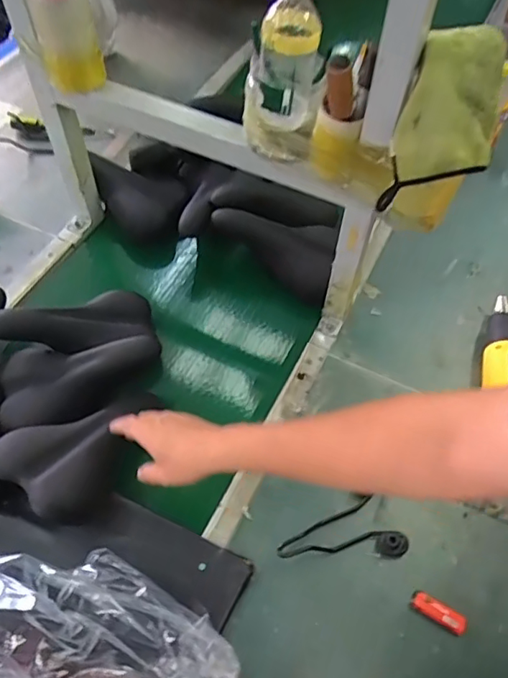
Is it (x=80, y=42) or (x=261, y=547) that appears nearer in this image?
(x=261, y=547)

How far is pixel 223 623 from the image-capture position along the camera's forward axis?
70.4cm

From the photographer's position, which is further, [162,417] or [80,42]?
[80,42]

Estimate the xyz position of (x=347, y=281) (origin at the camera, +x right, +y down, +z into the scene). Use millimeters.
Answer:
(155, -94, 908)

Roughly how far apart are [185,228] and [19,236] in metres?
0.34

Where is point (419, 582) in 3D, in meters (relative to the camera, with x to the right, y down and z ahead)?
(0.234, 0.344, 0.746)

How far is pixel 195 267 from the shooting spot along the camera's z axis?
3.625 feet

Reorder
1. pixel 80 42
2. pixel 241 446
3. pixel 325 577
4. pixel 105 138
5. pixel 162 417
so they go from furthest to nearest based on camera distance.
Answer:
pixel 105 138 > pixel 80 42 > pixel 325 577 > pixel 162 417 > pixel 241 446

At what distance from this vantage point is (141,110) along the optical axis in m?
0.88

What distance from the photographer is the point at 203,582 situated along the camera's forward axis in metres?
0.73

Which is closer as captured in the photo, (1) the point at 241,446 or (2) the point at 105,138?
(1) the point at 241,446

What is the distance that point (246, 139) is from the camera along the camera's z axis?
0.79 metres

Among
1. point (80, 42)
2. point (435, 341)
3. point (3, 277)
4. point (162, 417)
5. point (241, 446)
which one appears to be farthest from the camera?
point (3, 277)

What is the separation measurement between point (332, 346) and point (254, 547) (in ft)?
1.24

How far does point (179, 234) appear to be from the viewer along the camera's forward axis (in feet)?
3.55

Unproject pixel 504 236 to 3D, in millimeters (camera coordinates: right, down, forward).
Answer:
(512, -207, 1119)

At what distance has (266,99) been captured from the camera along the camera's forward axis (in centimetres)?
71.3

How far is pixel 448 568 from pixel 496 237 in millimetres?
678

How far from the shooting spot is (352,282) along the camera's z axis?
2.976 feet

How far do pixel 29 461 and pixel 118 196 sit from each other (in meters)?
0.58

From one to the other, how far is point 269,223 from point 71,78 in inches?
15.10

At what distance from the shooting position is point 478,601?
2.396 feet

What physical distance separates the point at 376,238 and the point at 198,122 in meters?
0.38
